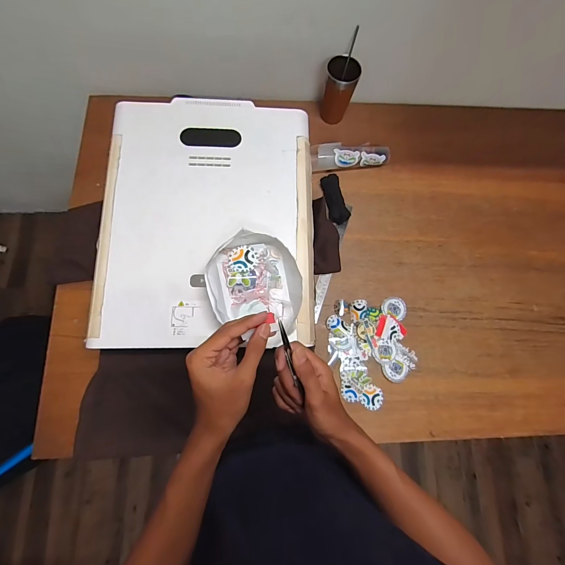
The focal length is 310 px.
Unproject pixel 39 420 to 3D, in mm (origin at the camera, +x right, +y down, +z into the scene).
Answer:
(-503, 286, 651)

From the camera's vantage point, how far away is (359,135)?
0.88 metres

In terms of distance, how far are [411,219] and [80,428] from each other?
2.938 feet

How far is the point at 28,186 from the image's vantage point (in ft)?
5.16

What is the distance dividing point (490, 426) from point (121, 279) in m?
0.87

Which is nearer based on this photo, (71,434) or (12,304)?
(71,434)

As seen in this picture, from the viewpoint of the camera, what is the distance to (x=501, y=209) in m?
0.82

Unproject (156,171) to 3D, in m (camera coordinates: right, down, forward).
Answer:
(-0.249, -0.220, 0.622)

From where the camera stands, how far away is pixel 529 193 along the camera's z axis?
0.85 m

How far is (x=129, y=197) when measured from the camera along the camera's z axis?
602mm

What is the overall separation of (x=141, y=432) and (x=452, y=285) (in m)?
0.79

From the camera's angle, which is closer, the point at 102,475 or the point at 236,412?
the point at 236,412

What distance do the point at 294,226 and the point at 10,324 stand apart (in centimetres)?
126.6

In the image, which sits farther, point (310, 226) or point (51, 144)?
point (51, 144)

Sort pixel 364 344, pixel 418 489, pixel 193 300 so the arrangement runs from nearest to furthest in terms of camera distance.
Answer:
pixel 418 489, pixel 193 300, pixel 364 344

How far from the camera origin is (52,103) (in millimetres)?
1503

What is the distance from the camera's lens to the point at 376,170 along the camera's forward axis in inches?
33.52

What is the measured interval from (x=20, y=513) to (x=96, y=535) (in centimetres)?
30.6

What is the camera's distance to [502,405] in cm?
73.8

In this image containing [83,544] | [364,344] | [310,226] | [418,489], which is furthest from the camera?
[83,544]

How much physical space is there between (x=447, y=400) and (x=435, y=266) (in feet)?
1.06

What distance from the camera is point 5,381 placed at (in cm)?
119.0

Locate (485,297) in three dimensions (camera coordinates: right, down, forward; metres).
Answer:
(0.511, 0.038, 0.791)
